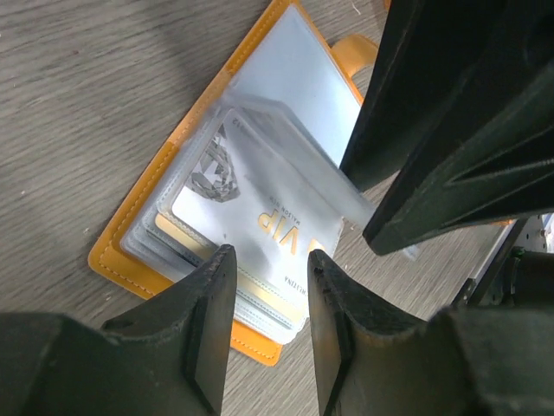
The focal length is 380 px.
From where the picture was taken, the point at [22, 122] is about 12.3cm away.
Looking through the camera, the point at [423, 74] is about 11.6cm away.
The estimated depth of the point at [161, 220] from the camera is 14.4cm.
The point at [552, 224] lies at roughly 44.8cm from the camera.
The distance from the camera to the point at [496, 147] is 9.6cm.
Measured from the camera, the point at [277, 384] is 19.4cm away.
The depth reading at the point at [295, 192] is 17.4cm.
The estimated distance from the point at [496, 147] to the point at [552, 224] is 44.9cm.
